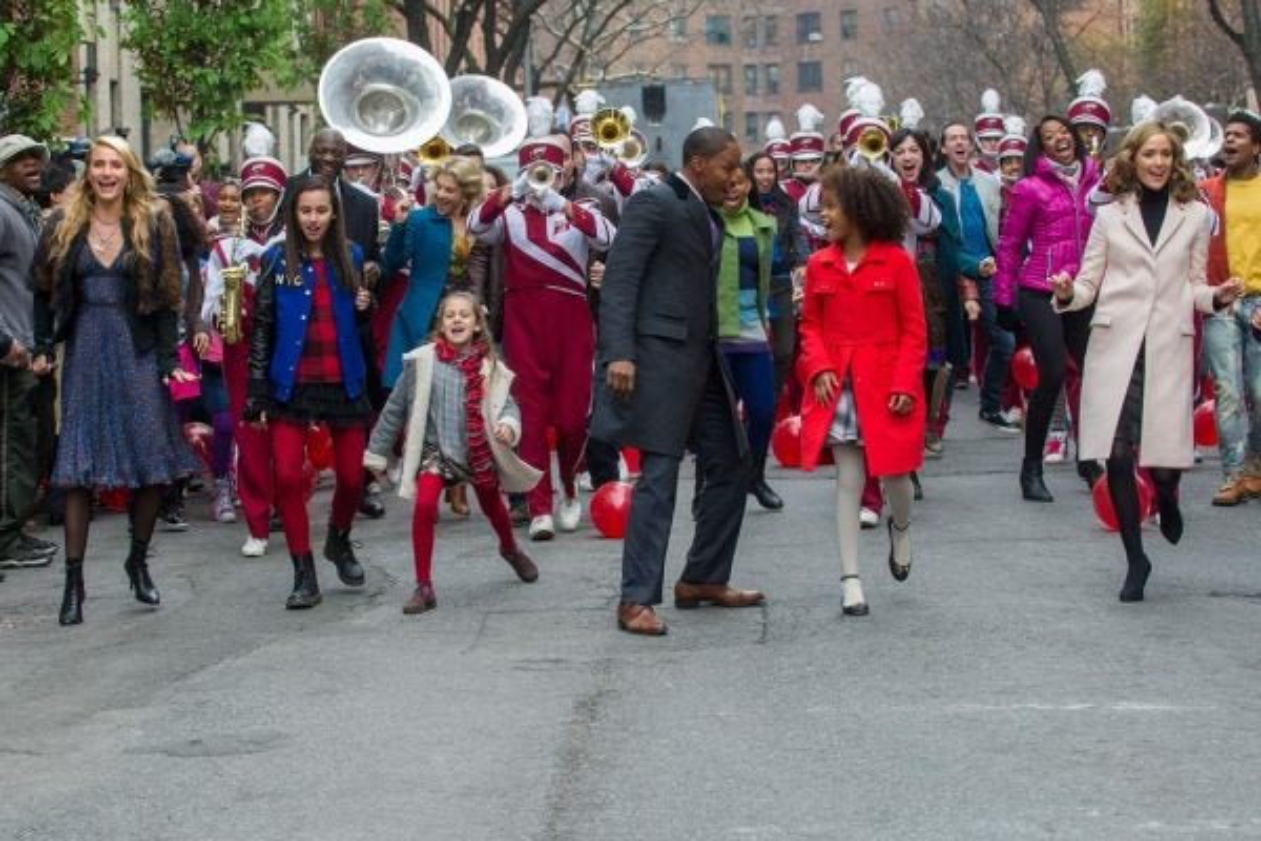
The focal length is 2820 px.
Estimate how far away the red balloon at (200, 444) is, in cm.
1566.4
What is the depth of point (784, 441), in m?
16.484
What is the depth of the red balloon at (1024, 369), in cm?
1817.2
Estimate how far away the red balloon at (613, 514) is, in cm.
1335.9
